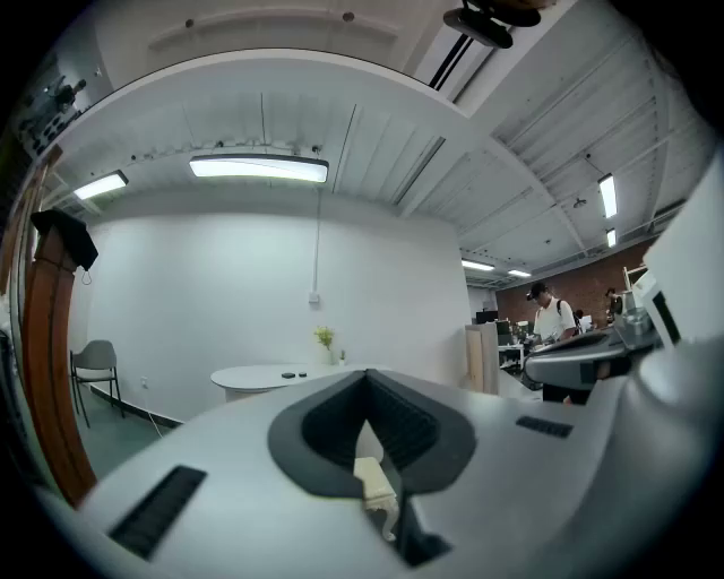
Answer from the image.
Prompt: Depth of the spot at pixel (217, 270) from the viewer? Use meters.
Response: 1.128 meters, roughly.

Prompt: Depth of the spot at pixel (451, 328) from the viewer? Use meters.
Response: 1.626 meters, roughly.

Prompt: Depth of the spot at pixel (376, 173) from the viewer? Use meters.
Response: 1.383 meters, roughly.

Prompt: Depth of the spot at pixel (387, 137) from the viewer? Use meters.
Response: 1.031 meters, roughly.

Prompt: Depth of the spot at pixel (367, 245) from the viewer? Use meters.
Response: 1.560 meters, roughly.

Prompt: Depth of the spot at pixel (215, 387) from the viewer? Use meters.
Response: 0.942 meters, roughly.

